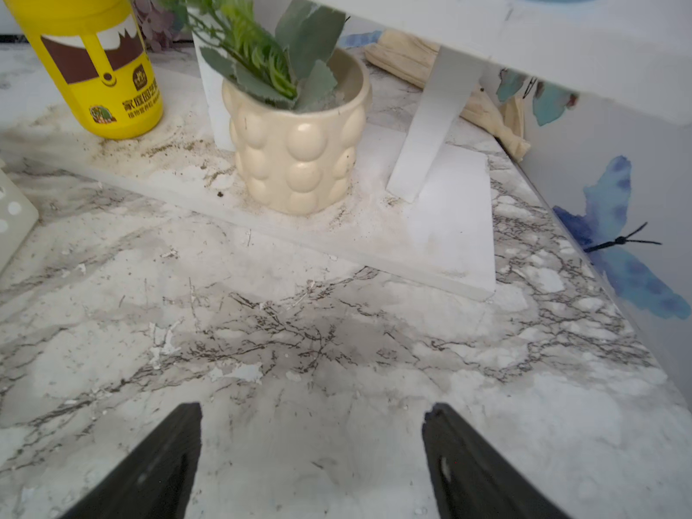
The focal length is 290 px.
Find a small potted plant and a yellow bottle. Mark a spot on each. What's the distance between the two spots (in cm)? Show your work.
Small potted plant: pixel (304, 181), depth ≈ 20.0 cm
Yellow bottle: pixel (82, 35), depth ≈ 18.9 cm
Gap across the image ≈ 16.9 cm
Depth gap = 20.0 - 18.9 = 1.1 cm
Total distance = √(gap across the image² + depth gap²) = √(16.9² + 1.1²) = 16.9 cm
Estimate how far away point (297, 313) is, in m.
0.20
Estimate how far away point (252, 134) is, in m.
0.18
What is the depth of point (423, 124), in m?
0.19
